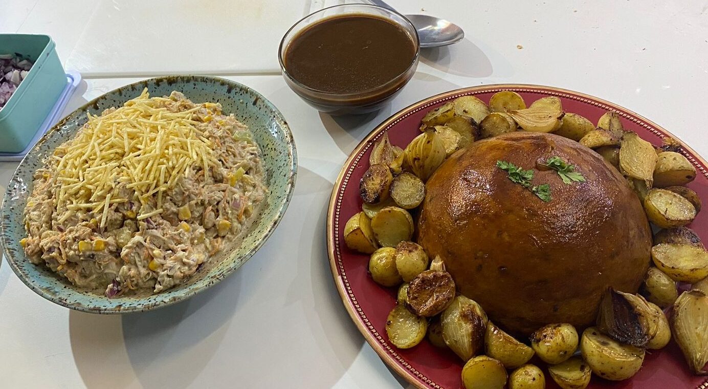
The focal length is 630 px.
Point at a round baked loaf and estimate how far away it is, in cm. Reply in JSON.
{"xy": [535, 232], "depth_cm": 44.7}
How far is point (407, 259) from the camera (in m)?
0.478
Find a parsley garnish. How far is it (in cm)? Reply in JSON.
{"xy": [525, 179], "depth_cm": 46.1}
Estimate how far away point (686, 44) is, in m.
0.720
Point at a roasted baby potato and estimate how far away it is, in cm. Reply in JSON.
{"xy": [610, 355], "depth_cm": 42.6}
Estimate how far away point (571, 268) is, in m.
0.445
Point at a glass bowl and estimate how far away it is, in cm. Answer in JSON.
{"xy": [353, 98], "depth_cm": 61.1}
